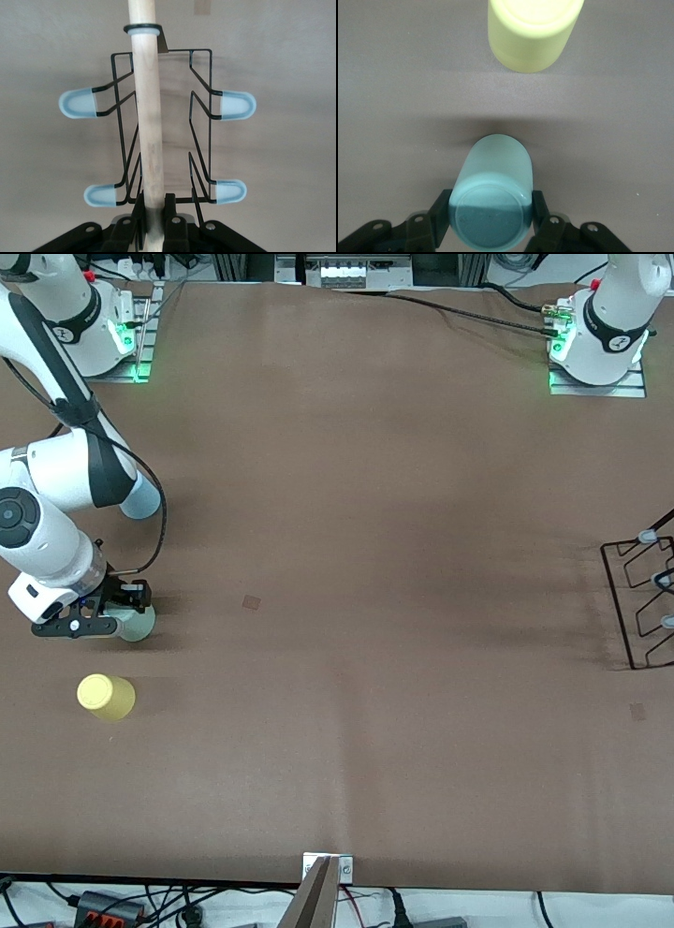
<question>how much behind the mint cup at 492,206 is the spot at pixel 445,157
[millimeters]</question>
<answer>My estimate is 83 mm.</answer>
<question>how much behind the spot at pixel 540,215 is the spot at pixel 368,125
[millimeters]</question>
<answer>My estimate is 86 mm.</answer>
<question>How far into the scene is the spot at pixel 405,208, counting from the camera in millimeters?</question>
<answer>Around 217 mm.</answer>
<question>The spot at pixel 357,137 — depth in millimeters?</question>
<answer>It's roughly 209 mm from the lens.</answer>
